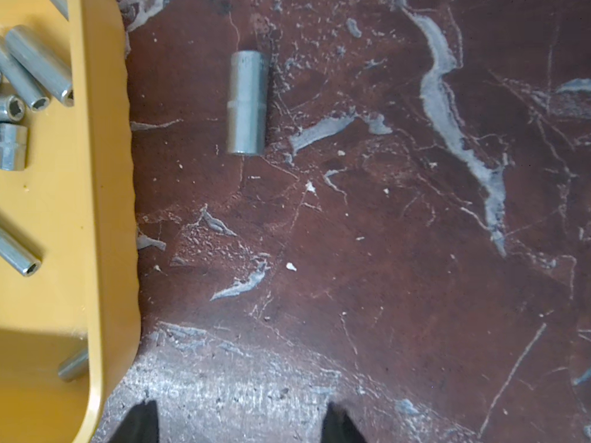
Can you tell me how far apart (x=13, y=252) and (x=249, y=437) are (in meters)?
0.166

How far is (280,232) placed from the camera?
21.2 cm

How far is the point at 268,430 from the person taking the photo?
0.731ft

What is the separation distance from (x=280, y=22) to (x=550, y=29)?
0.405 ft

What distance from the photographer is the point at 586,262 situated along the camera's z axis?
20.6 cm

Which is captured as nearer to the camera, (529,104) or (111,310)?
(111,310)

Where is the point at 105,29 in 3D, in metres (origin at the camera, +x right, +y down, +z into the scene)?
(-0.088, -0.083, 0.167)

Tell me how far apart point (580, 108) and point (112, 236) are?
0.219m

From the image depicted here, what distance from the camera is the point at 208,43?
0.669ft

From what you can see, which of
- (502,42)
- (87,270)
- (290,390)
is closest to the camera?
(87,270)

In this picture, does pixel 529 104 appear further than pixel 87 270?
Yes

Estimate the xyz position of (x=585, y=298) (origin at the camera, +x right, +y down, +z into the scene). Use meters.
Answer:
(0.130, 0.032, 0.208)

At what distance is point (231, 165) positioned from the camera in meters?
0.210

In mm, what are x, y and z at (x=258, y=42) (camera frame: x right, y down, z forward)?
(-21, -88, 203)

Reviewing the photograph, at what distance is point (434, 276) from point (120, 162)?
164 millimetres

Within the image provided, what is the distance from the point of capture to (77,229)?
214 millimetres

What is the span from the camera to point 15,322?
8.76 inches

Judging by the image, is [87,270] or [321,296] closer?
[87,270]

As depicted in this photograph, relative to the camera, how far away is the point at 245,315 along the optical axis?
21.7 centimetres

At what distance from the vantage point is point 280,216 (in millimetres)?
211

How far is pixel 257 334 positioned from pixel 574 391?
151 mm

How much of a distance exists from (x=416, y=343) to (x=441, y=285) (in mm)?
30

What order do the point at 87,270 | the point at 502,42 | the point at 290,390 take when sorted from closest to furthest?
the point at 87,270, the point at 502,42, the point at 290,390
